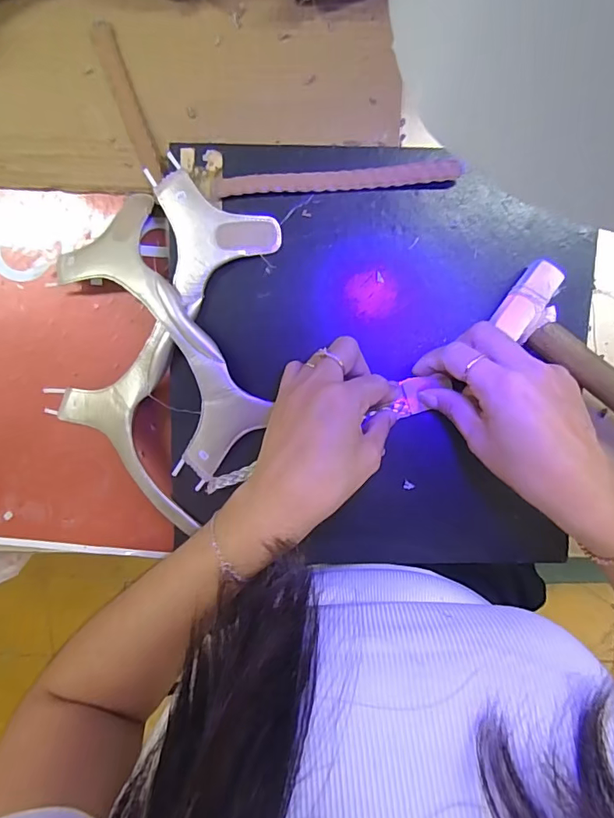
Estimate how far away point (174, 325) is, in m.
0.333
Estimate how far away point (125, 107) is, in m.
0.339
